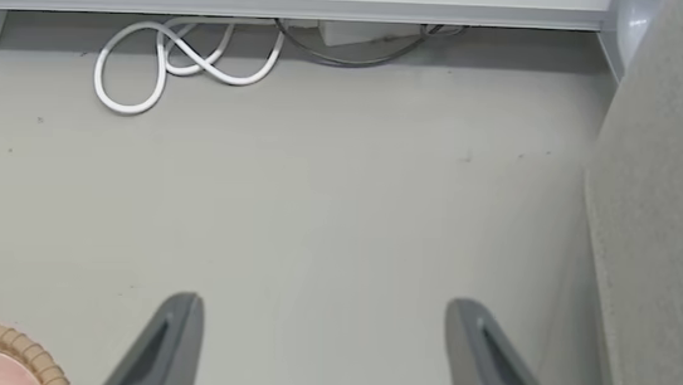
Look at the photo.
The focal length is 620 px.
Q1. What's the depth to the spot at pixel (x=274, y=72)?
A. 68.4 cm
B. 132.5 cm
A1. A.

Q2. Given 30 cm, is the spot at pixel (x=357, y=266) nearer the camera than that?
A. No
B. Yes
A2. A.

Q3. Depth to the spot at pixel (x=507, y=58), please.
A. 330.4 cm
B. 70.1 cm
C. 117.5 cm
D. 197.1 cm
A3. B.

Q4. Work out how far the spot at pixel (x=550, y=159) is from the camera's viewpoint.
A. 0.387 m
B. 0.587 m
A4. B.

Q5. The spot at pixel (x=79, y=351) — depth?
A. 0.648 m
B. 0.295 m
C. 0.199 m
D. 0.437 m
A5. D.

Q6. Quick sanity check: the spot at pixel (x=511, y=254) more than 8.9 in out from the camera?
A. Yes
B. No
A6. A.

